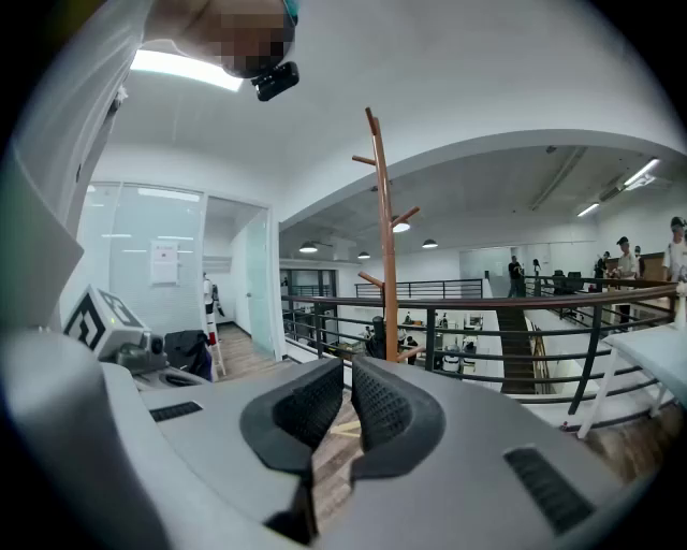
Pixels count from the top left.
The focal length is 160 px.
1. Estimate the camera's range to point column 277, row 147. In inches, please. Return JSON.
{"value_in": 82.9}
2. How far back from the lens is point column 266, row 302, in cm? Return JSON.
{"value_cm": 242.0}
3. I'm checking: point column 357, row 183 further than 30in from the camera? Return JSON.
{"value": true}
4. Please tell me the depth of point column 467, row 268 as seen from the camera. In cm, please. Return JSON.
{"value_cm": 493.5}
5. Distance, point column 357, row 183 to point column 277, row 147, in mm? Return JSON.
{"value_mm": 1742}
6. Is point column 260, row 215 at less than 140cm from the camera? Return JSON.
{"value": false}
